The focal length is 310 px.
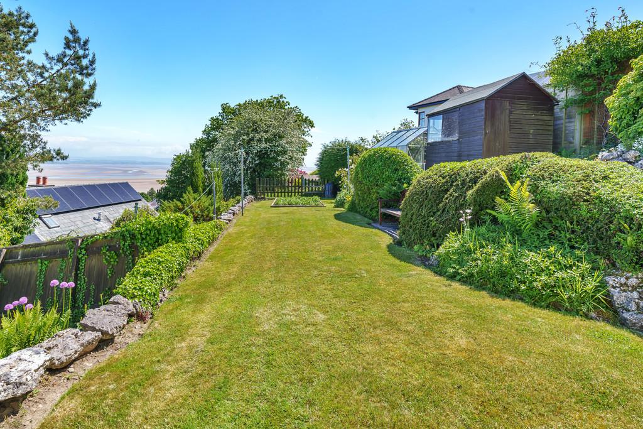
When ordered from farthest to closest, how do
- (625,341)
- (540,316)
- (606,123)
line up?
1. (606,123)
2. (540,316)
3. (625,341)

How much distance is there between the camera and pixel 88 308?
593 centimetres

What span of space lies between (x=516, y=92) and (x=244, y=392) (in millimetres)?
15929

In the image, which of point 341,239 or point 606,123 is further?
point 606,123

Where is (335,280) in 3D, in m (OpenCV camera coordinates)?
(0.22, 1.03, 4.88)

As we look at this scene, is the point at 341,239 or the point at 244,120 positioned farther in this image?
the point at 244,120

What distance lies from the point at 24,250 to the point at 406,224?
26.9 feet

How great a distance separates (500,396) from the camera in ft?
7.57

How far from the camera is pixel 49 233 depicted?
1264cm

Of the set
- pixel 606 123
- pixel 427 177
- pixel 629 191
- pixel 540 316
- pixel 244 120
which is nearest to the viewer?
pixel 540 316

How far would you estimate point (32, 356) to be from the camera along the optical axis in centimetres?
266

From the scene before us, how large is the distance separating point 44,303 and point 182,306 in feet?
14.7

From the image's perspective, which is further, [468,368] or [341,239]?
[341,239]

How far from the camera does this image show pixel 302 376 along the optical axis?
2.62 m

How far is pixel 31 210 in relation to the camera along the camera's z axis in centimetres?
1012

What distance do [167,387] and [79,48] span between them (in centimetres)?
1141

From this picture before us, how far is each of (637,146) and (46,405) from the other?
11466 millimetres

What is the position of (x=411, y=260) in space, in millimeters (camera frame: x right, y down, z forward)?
(1726, 878, 5996)

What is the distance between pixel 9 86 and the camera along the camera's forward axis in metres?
9.07

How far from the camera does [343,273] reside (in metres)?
5.20

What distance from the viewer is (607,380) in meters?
2.42

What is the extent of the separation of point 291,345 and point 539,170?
5043mm

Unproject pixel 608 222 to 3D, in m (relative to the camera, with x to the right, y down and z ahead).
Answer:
(3.83, 0.11, 4.18)
